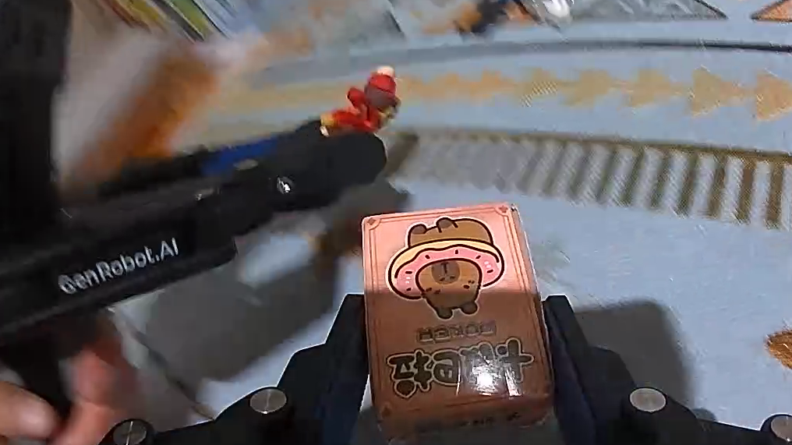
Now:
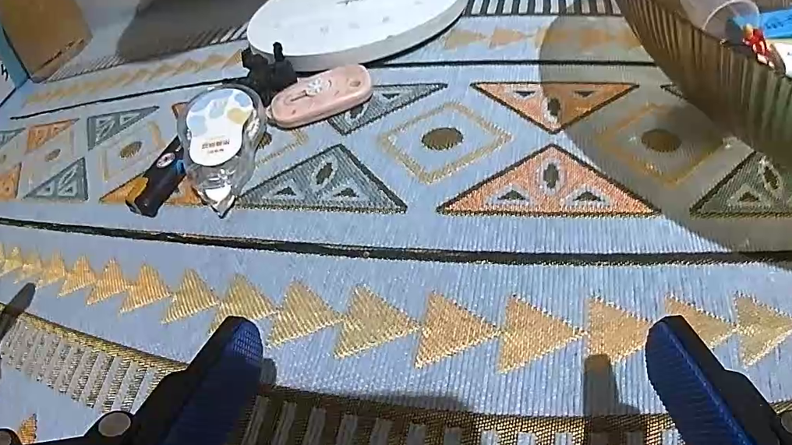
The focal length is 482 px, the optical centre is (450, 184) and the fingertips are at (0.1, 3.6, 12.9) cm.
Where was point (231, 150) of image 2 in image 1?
out of view
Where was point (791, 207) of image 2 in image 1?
out of view
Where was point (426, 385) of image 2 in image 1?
[766, 133]
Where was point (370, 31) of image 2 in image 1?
out of view
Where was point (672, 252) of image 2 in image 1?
out of view
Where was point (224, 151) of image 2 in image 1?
out of view
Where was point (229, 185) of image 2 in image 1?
[566, 3]
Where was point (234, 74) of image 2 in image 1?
out of view
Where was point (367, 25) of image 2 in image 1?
out of view
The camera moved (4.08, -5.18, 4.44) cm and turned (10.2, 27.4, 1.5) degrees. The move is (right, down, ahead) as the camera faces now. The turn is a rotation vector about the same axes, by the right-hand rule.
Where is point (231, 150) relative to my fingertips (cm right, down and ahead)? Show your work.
In image 1: out of view, so can't triangulate
Estimated depth ≈ 20.7 cm
Right of the camera ≈ -10.2 cm
Down from the camera ≈ -1.6 cm
Offset = (right, down, depth) − fingertips = (-10.2, -1.6, 20.7) − (0.1, 3.6, 12.9) = (-10.3, -5.2, 7.8) cm
Would the fingertips close on that exact spot? no
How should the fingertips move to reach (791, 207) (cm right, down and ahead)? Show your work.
In image 1: out of view, so can't triangulate
Estimated depth ≈ 16.4 cm
Right of the camera ≈ 14.2 cm
Down from the camera ≈ 1.0 cm
Offset = (right, down, depth) − fingertips = (14.2, 1.0, 16.4) − (0.1, 3.6, 12.9) = (14.1, -2.6, 3.5) cm
Would the fingertips close on that exact spot? no
